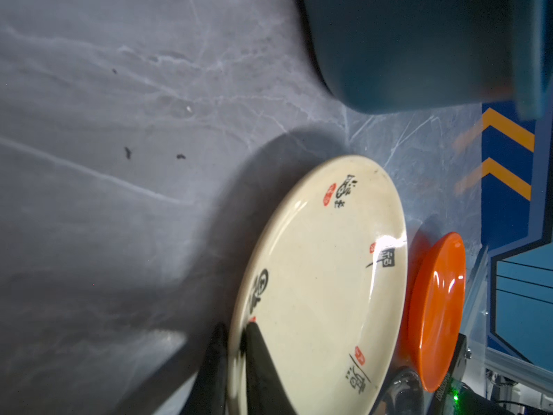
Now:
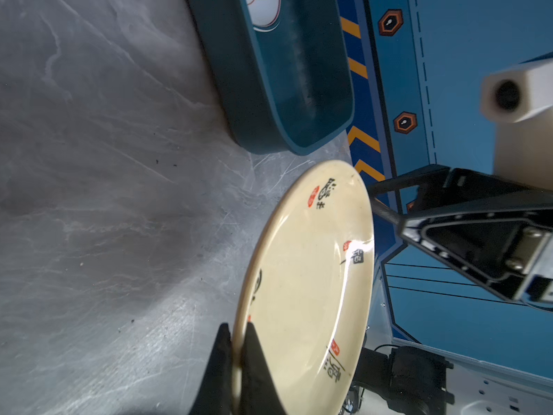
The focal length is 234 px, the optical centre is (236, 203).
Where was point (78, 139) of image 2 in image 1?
out of view
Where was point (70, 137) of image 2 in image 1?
out of view
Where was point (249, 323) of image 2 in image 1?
on the gripper
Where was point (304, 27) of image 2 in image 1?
out of view
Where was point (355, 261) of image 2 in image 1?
moved
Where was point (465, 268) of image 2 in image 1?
moved
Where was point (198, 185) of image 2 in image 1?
[240, 197]
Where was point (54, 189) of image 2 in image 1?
out of view
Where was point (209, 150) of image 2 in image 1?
[265, 109]
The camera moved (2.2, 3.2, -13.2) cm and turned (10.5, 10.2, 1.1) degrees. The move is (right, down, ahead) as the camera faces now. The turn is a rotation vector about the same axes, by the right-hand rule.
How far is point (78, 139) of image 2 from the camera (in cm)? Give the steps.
In image 1: out of view, so can't triangulate
Depth ≈ 15.9 cm
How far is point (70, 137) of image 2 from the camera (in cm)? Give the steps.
In image 1: out of view, so can't triangulate
Depth ≈ 15.6 cm
